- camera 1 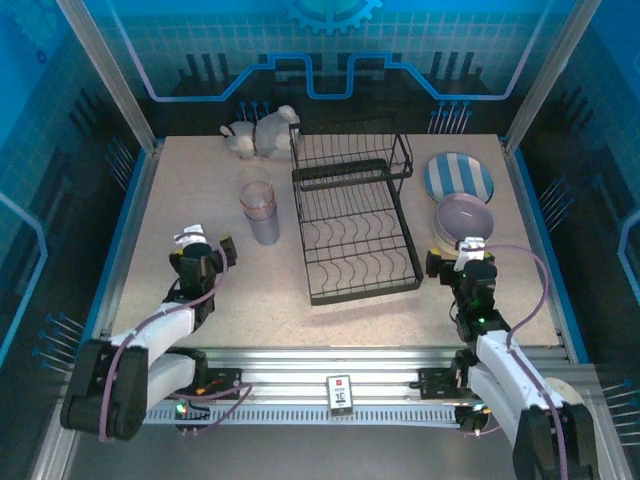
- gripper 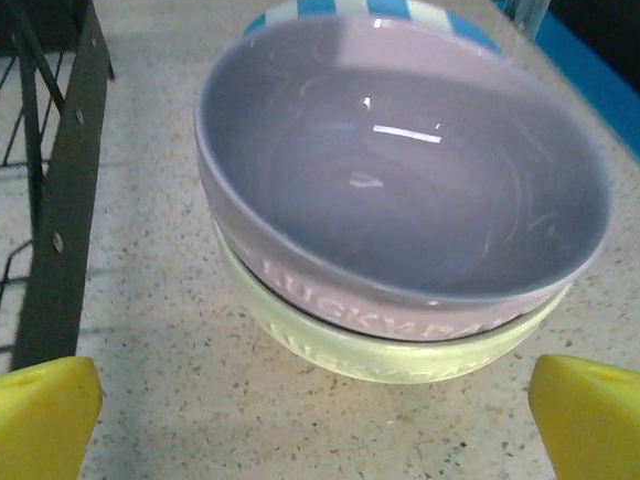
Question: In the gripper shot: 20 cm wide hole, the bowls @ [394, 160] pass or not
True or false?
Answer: True.

